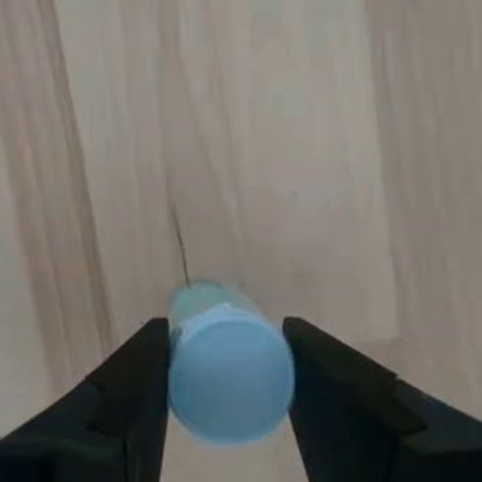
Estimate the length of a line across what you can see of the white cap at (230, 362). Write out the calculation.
Physical size ≈ 2.8 cm
Opposite edges: (230, 306), (230, 443)
Size in the image = 443 − 306 = 137 px
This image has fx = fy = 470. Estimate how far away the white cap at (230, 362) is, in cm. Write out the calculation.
Depth = focal length × physical size ÷ size in the image = 470 × 2.8 ÷ 137 = 9.6 cm
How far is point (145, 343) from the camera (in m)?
0.088
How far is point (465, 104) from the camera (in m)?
0.148
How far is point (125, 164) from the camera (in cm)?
15.0
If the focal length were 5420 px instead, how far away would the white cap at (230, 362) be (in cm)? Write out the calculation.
Depth = focal length × physical size ÷ size in the image = 5420 × 2.8 ÷ 137 = 110.8 cm
